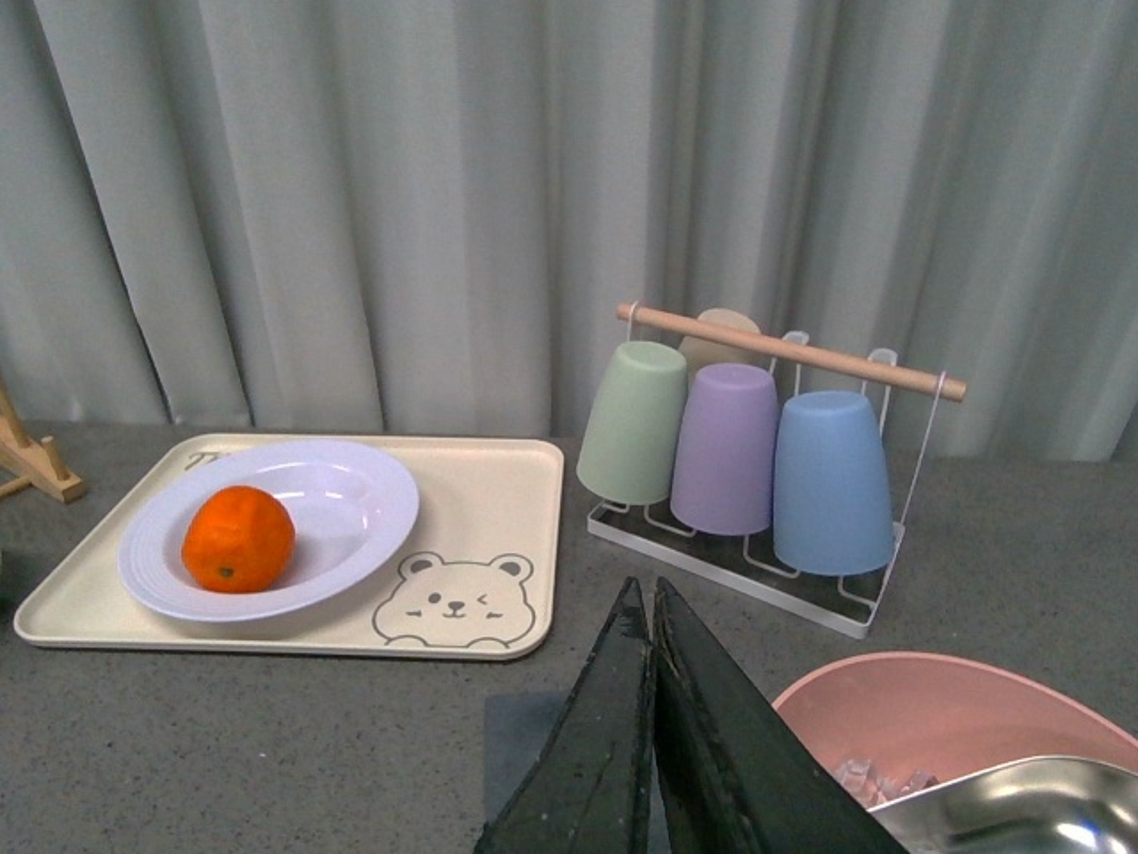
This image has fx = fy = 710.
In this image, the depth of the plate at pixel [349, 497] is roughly 63.3 cm.
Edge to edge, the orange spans 7.0 cm.
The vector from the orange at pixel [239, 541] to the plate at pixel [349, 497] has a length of 14.8 cm.
